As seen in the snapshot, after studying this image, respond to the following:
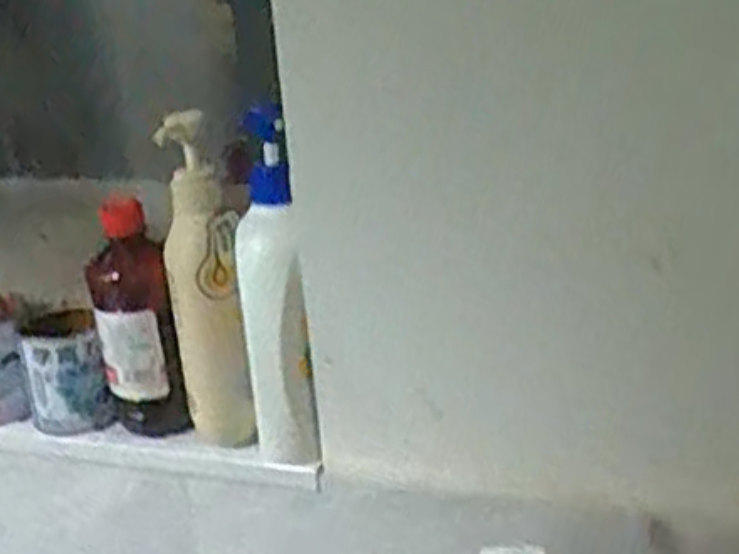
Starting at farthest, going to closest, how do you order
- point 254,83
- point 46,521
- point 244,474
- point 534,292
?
point 46,521 > point 244,474 > point 254,83 > point 534,292

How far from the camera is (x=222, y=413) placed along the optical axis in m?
0.75

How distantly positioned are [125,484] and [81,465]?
4.0 centimetres

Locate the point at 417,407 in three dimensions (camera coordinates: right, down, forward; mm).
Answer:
(32, 88, 698)

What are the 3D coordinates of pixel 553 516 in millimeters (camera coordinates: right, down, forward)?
(120, 156, 677)

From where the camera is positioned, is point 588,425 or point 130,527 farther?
point 130,527

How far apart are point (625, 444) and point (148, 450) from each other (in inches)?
14.03

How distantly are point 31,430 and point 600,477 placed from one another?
44.4 centimetres

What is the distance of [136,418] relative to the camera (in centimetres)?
79.7

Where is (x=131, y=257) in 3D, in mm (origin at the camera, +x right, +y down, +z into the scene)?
(-174, -14, 759)

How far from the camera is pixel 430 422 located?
0.70 meters

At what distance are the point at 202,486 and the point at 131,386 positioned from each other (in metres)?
0.09

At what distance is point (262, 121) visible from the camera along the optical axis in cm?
69.0

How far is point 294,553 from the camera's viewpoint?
756 millimetres

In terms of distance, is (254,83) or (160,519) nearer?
(254,83)

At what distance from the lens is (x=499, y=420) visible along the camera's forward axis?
0.67 metres

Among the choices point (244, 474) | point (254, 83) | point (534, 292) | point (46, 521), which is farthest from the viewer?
point (46, 521)

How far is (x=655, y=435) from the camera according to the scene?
2.032ft

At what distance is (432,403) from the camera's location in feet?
2.27

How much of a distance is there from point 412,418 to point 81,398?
26.5cm

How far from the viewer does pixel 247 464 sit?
2.452ft

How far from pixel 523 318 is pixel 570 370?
0.04 m

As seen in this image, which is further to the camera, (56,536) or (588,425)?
(56,536)
